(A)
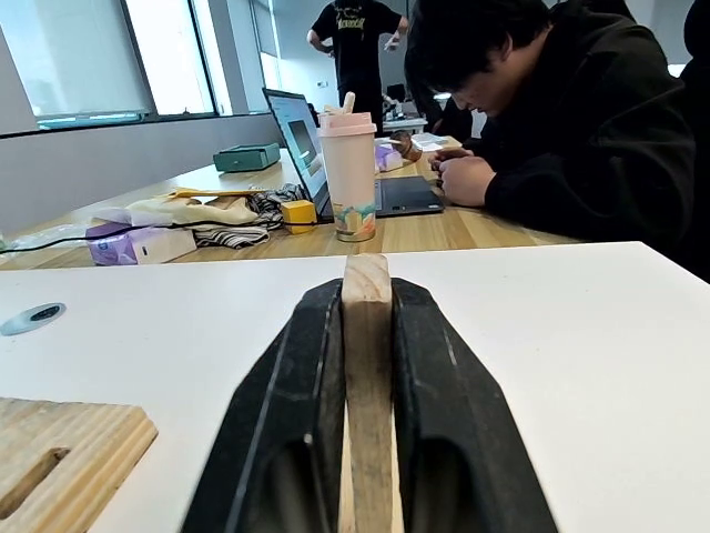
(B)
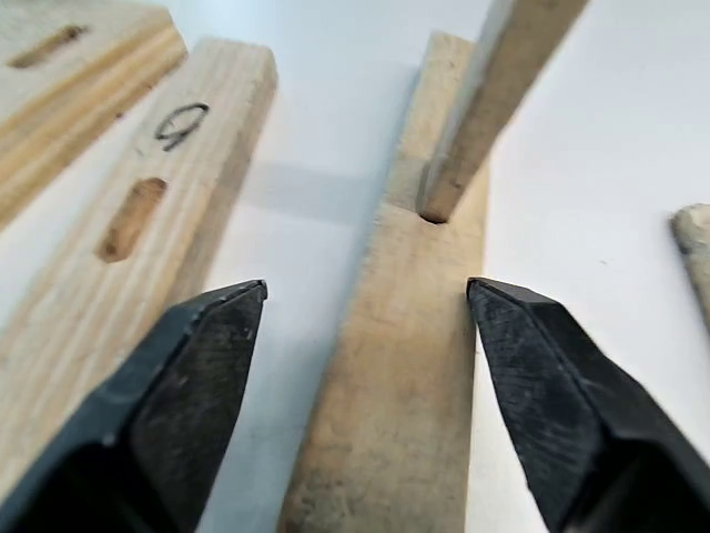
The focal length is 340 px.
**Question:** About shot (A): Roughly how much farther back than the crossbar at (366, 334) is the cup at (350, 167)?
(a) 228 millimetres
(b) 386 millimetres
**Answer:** (b) 386 millimetres

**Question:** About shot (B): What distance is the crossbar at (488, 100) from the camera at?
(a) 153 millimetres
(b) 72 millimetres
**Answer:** (b) 72 millimetres

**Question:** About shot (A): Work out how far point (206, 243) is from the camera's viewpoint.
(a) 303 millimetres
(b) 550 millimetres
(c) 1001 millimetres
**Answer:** (b) 550 millimetres

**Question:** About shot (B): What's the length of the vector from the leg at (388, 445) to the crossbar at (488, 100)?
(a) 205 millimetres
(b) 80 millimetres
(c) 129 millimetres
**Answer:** (b) 80 millimetres

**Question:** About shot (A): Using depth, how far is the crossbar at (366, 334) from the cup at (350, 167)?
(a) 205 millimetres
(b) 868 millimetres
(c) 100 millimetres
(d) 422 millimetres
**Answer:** (d) 422 millimetres

